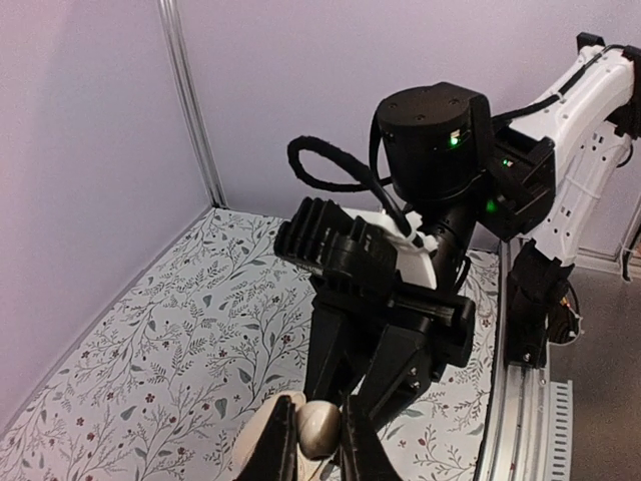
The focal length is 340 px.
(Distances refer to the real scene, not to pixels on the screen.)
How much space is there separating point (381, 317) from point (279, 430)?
106mm

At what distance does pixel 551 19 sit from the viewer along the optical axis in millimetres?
382

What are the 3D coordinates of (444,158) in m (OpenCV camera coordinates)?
(0.072, -0.044, 0.182)

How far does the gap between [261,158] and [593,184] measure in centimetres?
68.0

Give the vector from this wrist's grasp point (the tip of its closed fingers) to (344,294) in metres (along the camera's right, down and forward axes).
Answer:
(0.014, -0.020, 0.094)

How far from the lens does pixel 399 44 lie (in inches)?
20.52

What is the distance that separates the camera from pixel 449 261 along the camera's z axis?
0.666ft

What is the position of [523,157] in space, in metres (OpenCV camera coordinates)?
(0.157, -0.059, 0.224)

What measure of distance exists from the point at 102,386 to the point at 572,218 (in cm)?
75.6

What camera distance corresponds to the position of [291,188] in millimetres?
814

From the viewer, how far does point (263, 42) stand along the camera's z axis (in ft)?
2.020

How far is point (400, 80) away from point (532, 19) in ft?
0.866

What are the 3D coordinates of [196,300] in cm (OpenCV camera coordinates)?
(-23.0, 12.2, 61.8)

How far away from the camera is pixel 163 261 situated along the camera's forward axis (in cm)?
72.4

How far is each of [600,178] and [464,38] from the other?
0.317m

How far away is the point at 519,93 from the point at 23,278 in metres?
0.927

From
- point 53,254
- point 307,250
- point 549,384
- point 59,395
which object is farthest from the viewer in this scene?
point 53,254

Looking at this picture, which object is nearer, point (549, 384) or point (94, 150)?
point (549, 384)

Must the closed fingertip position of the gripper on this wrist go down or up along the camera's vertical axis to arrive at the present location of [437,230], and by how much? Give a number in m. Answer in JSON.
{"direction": "up", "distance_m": 0.055}

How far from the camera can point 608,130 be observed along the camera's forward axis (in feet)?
0.958

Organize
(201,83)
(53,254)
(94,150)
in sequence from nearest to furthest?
(53,254), (94,150), (201,83)

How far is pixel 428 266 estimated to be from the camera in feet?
0.542

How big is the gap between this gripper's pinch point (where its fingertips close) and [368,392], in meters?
0.071

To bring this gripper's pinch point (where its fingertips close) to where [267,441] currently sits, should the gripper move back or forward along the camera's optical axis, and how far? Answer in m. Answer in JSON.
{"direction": "back", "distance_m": 0.026}

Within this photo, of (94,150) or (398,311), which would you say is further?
(94,150)

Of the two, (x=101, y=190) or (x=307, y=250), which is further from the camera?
(x=101, y=190)

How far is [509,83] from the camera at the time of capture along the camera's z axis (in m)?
0.480
